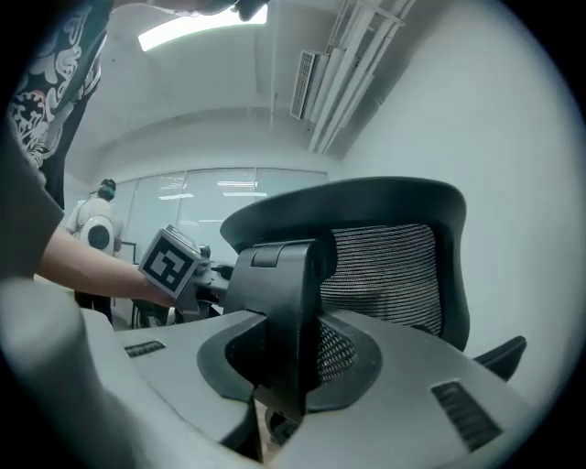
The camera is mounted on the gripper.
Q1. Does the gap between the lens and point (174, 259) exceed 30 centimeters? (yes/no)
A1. no

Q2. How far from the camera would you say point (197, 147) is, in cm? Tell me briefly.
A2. 177 centimeters or so.

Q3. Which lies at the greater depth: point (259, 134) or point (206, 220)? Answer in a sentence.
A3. Point (259, 134) is further away.

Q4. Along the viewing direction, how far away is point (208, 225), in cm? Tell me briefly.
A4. Close to 163 centimeters.

